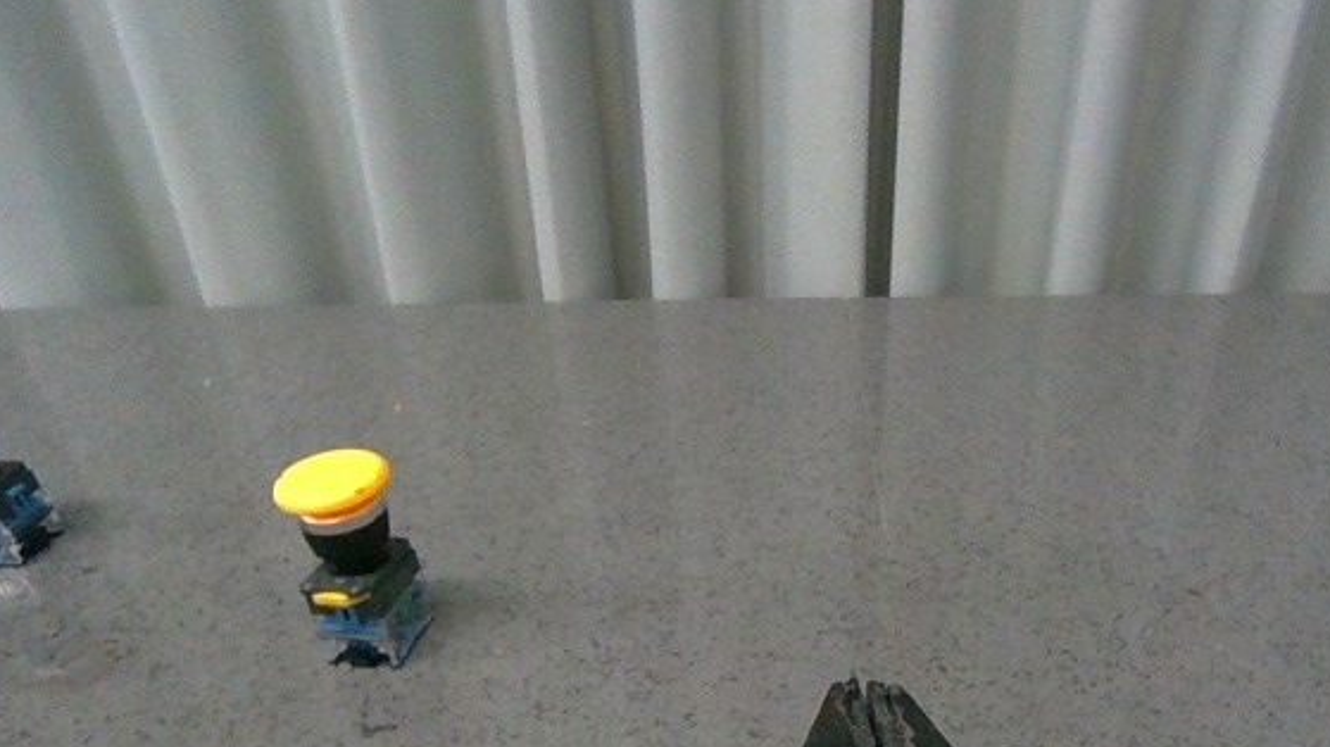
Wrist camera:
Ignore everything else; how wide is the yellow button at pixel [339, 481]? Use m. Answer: 0.037m
